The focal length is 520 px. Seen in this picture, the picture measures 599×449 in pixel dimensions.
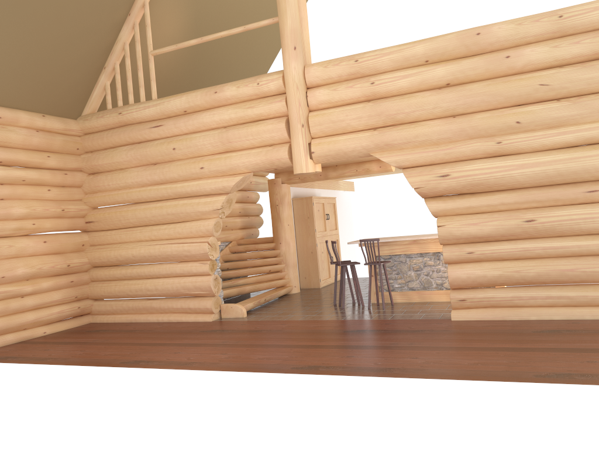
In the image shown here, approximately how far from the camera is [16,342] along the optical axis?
9.55m

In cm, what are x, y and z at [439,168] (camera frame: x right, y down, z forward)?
(221, -89, 818)

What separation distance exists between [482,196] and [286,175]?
585 cm

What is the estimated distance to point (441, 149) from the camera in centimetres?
816

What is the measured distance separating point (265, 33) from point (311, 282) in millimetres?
7189

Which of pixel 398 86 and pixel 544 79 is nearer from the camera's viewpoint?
pixel 544 79

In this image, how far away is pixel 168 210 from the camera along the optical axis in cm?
1036

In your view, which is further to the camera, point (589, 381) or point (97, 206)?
point (97, 206)

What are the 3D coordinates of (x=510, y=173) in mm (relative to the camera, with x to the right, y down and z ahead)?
(3129, -751, 7698)

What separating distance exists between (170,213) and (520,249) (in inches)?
255

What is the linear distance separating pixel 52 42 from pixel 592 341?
10.1m

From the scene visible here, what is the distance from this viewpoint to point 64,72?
405 inches

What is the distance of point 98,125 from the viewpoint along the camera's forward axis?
11031mm

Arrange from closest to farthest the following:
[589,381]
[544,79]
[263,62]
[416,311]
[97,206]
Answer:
[589,381]
[544,79]
[416,311]
[97,206]
[263,62]

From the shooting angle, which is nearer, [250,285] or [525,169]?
[525,169]

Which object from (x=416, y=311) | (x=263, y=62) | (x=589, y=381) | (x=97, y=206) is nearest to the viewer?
(x=589, y=381)

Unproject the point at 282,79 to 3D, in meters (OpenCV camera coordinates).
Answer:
(-0.30, -2.58, 9.26)

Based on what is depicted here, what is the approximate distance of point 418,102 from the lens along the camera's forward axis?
826 cm

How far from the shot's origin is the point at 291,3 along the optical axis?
29.7ft

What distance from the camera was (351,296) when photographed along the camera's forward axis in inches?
454

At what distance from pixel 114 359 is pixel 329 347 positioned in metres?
3.13

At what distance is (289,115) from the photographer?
30.0ft

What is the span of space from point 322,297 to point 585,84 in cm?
672
